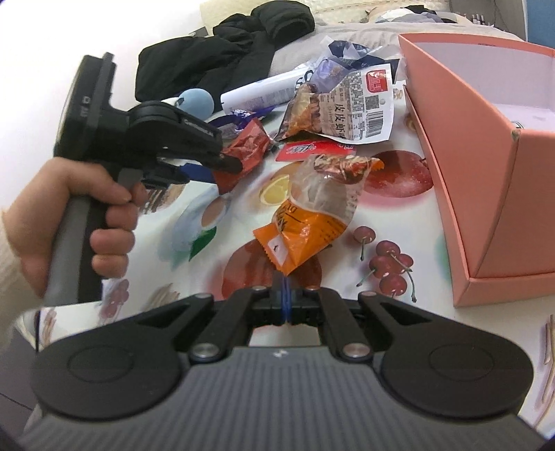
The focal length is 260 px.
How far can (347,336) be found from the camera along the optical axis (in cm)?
6.2

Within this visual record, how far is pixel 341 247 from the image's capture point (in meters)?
0.199

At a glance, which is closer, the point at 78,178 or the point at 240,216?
the point at 78,178

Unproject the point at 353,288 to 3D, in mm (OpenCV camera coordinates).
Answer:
(50, 50, 168)

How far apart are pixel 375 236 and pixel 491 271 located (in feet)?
0.339

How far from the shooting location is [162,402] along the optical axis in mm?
37

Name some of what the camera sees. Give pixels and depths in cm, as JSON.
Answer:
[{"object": "tablecloth", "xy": [347, 278], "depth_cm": 17.6}, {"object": "pink open box", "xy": [486, 167], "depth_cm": 8.6}]

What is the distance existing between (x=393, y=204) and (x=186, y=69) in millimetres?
613

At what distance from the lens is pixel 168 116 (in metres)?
0.162

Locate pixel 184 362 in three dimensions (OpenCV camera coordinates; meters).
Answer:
(-0.024, 0.036, 0.053)

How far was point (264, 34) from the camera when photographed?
0.619 metres

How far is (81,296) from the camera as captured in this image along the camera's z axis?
134mm

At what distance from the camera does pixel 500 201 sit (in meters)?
0.075

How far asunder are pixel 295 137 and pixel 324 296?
0.960ft

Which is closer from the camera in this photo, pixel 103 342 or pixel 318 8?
pixel 103 342

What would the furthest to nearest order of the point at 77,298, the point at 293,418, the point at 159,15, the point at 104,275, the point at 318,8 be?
the point at 159,15 → the point at 318,8 → the point at 104,275 → the point at 77,298 → the point at 293,418

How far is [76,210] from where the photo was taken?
14.1 cm

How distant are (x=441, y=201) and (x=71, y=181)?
0.913 feet
